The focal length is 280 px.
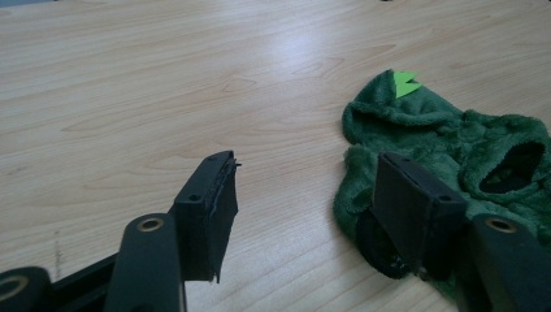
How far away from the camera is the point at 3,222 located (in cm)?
16.9

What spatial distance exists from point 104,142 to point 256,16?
21.0 centimetres

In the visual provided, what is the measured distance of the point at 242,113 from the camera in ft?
0.770

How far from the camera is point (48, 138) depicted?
204 millimetres

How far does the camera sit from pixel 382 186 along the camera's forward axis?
9.4 centimetres

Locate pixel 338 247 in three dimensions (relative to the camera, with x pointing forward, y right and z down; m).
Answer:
(0.182, 0.040, 0.059)

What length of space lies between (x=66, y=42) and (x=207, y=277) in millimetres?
291

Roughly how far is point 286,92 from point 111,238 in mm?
174

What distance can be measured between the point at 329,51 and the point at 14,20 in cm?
30.7

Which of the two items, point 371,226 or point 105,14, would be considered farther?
point 105,14

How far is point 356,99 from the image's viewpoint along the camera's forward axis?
242 millimetres

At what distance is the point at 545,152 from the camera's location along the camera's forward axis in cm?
19.6

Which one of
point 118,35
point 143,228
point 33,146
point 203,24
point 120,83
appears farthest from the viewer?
point 203,24

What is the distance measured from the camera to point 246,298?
16.0cm

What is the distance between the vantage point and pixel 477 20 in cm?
36.0

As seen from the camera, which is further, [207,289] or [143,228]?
[207,289]

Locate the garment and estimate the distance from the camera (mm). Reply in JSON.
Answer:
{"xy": [455, 161], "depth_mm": 210}

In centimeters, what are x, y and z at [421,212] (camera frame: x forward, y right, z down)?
(7.4, 3.8, 1.5)
